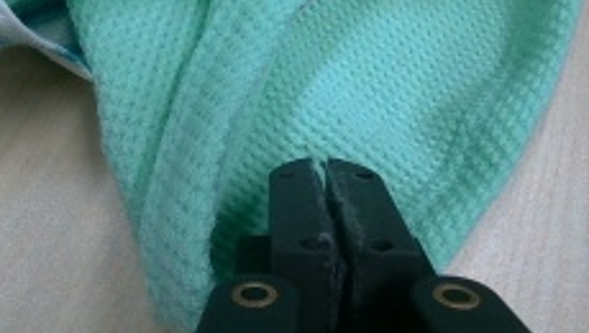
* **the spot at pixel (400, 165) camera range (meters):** 0.10
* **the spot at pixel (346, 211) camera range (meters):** 0.08
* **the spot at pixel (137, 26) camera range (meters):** 0.10
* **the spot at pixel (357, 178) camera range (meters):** 0.09
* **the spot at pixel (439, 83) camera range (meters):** 0.11
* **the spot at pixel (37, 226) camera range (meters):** 0.11
